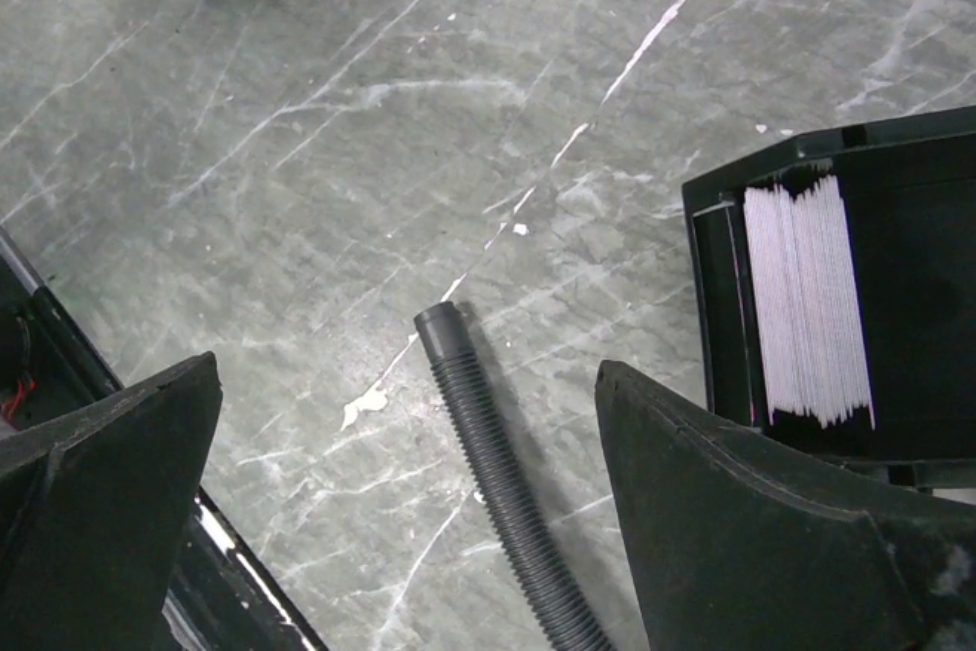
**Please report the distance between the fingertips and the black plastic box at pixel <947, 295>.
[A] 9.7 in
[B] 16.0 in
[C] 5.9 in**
[A]

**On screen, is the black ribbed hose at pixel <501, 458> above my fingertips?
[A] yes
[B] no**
[B]

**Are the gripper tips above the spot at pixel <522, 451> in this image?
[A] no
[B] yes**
[B]

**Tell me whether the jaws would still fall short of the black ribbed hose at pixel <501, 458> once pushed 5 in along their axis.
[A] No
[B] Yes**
[A]

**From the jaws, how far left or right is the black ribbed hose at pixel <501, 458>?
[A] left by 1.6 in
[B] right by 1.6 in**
[B]

